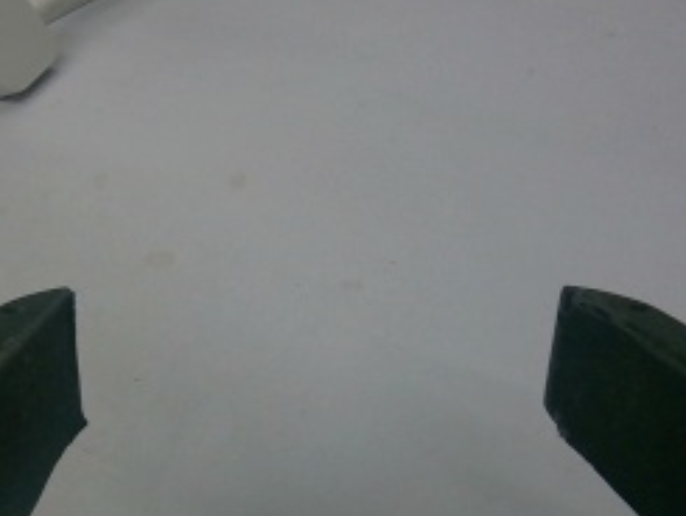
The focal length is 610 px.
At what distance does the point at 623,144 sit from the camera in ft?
0.77

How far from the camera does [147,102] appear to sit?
0.791ft

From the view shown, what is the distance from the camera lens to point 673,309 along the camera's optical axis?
182 millimetres

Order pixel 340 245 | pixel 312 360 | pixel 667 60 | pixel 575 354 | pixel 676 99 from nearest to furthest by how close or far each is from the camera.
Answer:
pixel 575 354
pixel 312 360
pixel 340 245
pixel 676 99
pixel 667 60

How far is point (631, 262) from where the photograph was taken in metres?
0.19

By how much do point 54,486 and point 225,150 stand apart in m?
0.13

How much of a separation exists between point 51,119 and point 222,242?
0.333ft

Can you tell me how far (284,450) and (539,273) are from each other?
94mm

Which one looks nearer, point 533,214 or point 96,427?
point 96,427

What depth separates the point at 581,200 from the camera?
0.21 m

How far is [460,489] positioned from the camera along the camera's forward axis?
0.14 m

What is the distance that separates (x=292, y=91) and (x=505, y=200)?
97 mm

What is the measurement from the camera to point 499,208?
0.21 m

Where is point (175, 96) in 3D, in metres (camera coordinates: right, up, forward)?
(-0.069, 0.066, 0.245)

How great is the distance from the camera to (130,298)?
170 millimetres

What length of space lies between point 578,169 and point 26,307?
0.635ft

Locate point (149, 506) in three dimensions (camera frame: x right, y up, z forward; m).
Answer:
(-0.043, -0.056, 0.130)

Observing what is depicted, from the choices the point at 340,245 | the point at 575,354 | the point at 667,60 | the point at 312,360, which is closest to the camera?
the point at 575,354

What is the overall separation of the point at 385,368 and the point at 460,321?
0.089ft

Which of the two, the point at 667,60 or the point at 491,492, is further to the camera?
the point at 667,60

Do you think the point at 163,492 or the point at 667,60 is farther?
the point at 667,60

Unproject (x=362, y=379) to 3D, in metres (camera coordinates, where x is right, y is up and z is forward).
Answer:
(0.004, -0.031, 0.158)

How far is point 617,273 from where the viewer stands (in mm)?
191
